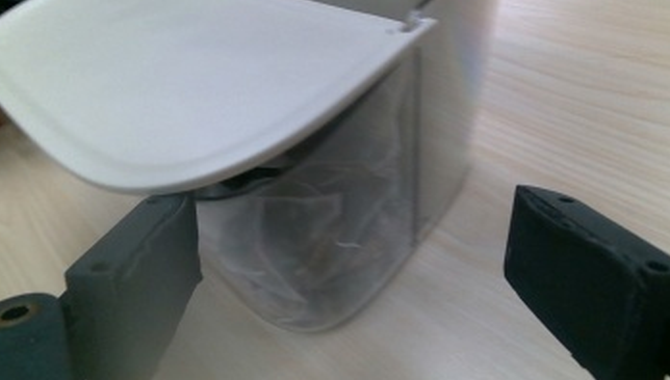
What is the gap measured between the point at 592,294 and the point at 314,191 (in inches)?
2.86

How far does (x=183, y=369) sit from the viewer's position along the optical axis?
190 mm

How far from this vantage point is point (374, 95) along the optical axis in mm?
119

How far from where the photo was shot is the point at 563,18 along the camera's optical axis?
30.6 cm

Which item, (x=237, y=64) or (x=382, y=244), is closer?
(x=237, y=64)

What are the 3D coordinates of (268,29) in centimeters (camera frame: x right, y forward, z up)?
(-2.1, 13.2, 5.1)

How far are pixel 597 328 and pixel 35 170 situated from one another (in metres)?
0.354

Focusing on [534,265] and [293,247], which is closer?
[534,265]

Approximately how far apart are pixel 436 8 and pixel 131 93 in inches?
3.62

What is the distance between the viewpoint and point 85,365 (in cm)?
6.7

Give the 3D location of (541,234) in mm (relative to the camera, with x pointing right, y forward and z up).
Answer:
(41, 86, -9)

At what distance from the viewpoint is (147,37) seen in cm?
14.2

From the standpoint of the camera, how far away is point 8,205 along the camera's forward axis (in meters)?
0.281

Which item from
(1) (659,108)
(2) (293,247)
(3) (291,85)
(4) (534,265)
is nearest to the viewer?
(4) (534,265)

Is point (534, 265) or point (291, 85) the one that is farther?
point (291, 85)

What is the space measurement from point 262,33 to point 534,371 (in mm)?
162

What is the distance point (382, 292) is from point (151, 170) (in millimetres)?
140

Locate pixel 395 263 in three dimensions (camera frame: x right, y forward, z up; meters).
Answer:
(0.028, 0.194, -0.033)

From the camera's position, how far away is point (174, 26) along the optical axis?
14.4 cm

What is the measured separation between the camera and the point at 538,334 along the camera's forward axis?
17.7 centimetres

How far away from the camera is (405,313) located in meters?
0.190

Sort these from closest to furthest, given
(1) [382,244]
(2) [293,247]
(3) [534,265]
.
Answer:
(3) [534,265] < (2) [293,247] < (1) [382,244]

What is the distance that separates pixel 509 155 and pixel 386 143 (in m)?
0.129
